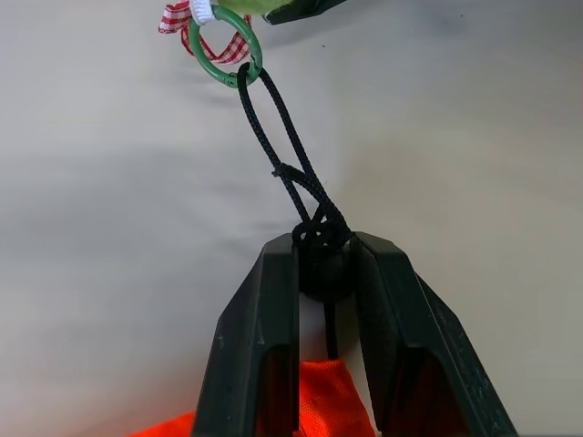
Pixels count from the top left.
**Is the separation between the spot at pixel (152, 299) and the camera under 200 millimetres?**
yes

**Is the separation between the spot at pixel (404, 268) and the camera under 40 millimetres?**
no

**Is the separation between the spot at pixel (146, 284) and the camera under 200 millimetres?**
yes

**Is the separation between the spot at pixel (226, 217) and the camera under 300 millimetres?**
yes

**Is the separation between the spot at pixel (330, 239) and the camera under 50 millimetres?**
no

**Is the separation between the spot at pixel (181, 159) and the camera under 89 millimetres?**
no

